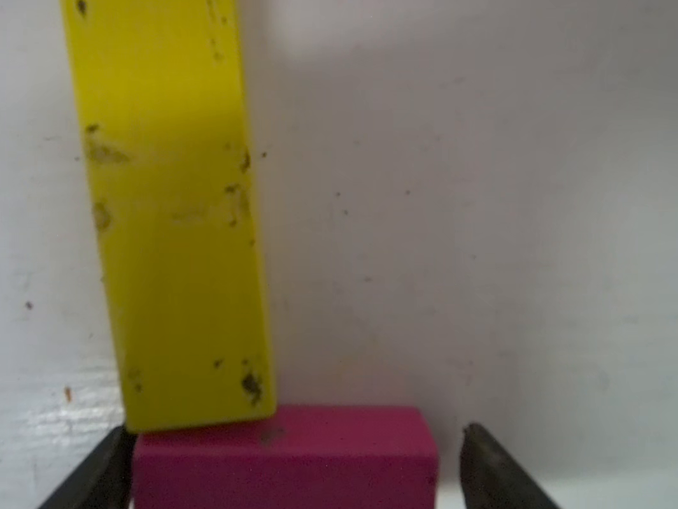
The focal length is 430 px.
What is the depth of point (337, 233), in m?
0.091
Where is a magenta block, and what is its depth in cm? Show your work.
Position in the image: (286, 492)
Opposite edges: (132, 495), (436, 492)
Span in pixels = √((436 - 132)² + (495 - 492)²) = 304 px
Real span ≈ 5.5 cm
Depth = focal length · real span / span in pixels = 430 · 5.5 / 304 = 7.8 cm
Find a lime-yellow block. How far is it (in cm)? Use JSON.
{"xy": [162, 157], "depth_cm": 7.3}
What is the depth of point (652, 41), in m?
0.086
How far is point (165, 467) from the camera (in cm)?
7.5
